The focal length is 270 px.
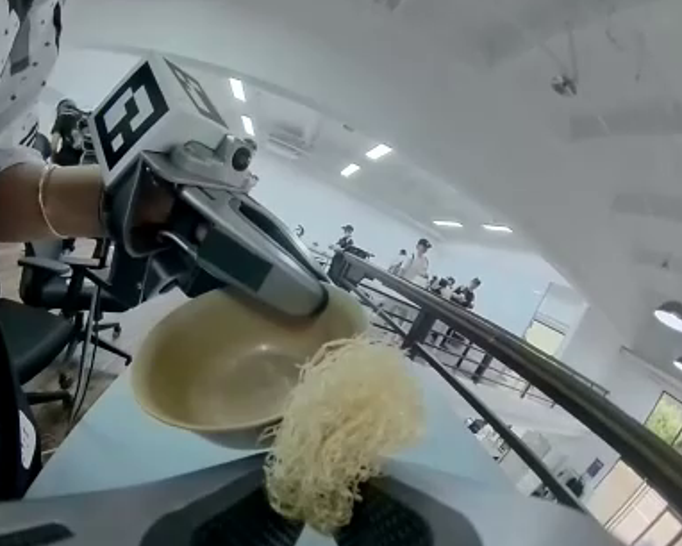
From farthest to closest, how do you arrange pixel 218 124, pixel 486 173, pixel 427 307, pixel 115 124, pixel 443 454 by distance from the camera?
pixel 486 173, pixel 427 307, pixel 443 454, pixel 218 124, pixel 115 124

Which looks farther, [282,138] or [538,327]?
[282,138]

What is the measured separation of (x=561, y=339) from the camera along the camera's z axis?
14.031 ft

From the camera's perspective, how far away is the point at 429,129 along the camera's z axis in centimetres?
269.5

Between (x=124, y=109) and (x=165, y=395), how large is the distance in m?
0.163

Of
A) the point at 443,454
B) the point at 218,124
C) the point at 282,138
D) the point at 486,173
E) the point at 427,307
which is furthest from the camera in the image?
the point at 282,138

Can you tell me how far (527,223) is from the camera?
3.240 metres

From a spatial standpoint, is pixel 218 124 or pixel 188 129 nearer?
pixel 188 129

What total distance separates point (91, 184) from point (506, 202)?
148.56 inches

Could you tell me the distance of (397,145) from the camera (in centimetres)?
274.7

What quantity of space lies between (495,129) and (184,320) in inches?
139.61

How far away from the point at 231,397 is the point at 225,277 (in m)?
0.069

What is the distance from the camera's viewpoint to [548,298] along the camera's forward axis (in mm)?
4631

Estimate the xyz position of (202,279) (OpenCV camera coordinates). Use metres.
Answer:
(-0.105, 0.003, 0.190)

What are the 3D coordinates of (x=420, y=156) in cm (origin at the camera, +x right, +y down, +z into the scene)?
(85.1, -126.3, 281.7)

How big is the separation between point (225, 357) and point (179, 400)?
0.129 feet

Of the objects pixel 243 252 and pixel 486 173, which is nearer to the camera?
pixel 243 252

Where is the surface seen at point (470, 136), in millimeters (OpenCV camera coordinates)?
(1407, -1515, 2742)

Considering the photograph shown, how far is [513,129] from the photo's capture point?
106.55 inches

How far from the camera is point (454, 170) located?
2.906 meters

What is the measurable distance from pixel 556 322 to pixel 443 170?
12.835 feet

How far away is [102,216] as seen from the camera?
0.419 ft

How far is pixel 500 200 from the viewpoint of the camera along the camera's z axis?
121.45 inches
